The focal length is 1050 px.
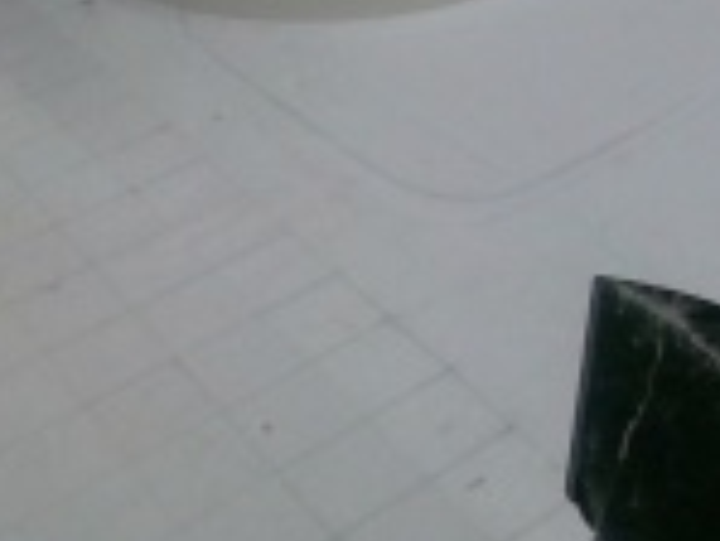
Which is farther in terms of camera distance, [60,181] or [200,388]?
[60,181]

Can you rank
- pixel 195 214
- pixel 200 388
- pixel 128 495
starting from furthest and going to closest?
pixel 195 214
pixel 200 388
pixel 128 495

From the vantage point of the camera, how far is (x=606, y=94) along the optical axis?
32.4 centimetres

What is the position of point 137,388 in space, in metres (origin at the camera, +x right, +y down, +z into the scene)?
(-0.050, 0.027, 0.232)

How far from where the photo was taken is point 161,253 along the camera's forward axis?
10.43 inches

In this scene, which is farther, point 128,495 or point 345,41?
point 345,41

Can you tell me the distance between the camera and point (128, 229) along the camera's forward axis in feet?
0.891

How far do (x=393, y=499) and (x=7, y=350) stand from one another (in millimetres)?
96

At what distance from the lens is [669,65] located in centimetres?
33.6

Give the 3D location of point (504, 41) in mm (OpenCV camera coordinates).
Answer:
(42, -71, 344)

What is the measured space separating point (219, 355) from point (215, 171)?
6.8 cm

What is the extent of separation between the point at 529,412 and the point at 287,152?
106mm

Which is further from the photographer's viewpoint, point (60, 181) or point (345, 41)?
point (345, 41)

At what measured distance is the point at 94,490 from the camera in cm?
21.2

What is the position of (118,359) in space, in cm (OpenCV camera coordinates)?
(-5.6, 2.1, 23.8)

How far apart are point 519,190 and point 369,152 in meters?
0.042

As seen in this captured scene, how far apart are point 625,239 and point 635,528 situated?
0.187 meters

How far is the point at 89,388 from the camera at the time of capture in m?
0.231

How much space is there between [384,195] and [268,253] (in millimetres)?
38

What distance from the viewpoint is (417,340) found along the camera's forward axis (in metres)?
0.249

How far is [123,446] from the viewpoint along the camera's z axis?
22.0 cm

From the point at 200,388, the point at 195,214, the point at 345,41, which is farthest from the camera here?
the point at 345,41

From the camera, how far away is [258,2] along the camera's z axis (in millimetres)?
346
